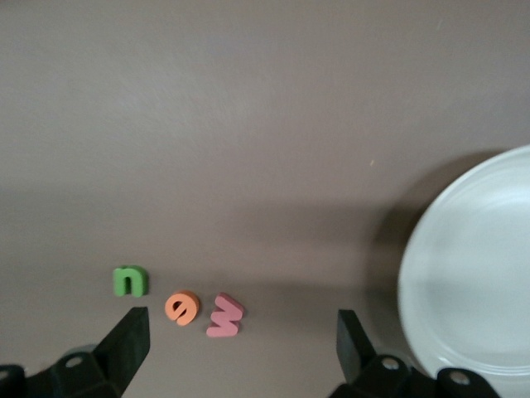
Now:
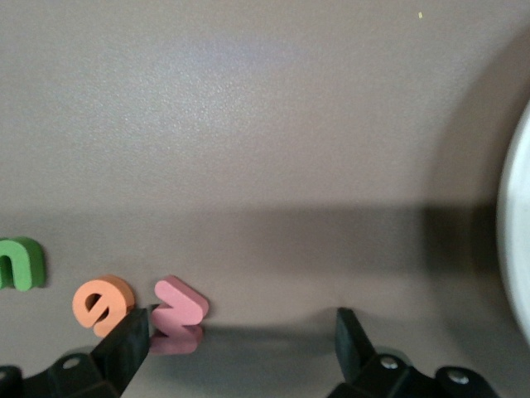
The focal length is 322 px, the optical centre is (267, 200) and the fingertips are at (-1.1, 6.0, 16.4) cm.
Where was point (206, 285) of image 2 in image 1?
[243, 299]
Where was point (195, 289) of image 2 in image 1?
[237, 301]
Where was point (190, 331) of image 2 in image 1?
[233, 324]
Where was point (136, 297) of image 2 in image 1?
[201, 303]
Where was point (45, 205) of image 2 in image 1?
[146, 244]
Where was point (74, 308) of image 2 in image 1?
[166, 309]
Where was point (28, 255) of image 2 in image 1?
[141, 277]
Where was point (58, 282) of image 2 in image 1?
[157, 293]
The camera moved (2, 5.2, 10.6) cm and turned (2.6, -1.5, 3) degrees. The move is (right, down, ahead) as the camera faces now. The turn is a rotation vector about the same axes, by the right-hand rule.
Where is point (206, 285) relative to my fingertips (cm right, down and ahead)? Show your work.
Match in image 1: (243, 299)
Lens distortion: small
Corrected for the turn = (243, 299) rotated by (-2.6, 1.5, -3) degrees = (257, 316)
Shift in x = 257 - 206 = 51 px
Pixels from centre = 257 - 267 = -10 px
Depth = (focal length * move right - pixels from centre * move ahead) / shift = (322 * 2 - (-10) * 10.6) / 51 = (644 - (-106)) / 51 = 750 / 51 = 14.7 cm
Right of the camera = (x - centre x) * depth / focal length = (206 - 267) * 14.7 / 322 = -2.8 cm
Down from the camera = (y - centre y) * depth / focal length = (285 - 200) * 14.7 / 322 = 3.9 cm
Offset = (right, down, depth) - fingertips = (-2.8, 3.9, 14.7) - (-1.1, 6.0, 16.4) = (-1.7, -2.1, -1.7) cm
Between the fingers? no
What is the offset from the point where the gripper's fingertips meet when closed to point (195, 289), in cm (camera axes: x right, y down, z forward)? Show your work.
Match in image 1: (237, 301)
Lens distortion: small
Corrected for the turn = (237, 301) rotated by (-2.6, 1.5, -3) degrees = (251, 318)
Shift in x = 251 - 195 = 56 px
Pixels from centre = 251 - 267 = -16 px
Depth = (focal length * move right - pixels from centre * move ahead) / shift = (322 * 2 - (-16) * 10.6) / 56 = (644 - (-169.6)) / 56 = 813.6 / 56 = 14.5 cm
Right of the camera = (x - centre x) * depth / focal length = (195 - 267) * 14.5 / 322 = -3.2 cm
Down from the camera = (y - centre y) * depth / focal length = (289 - 200) * 14.5 / 322 = 4.0 cm
Offset = (right, down, depth) - fingertips = (-3.2, 4.0, 14.5) - (-1.1, 6.0, 16.4) = (-2.1, -2.0, -1.9) cm
Between the fingers? no
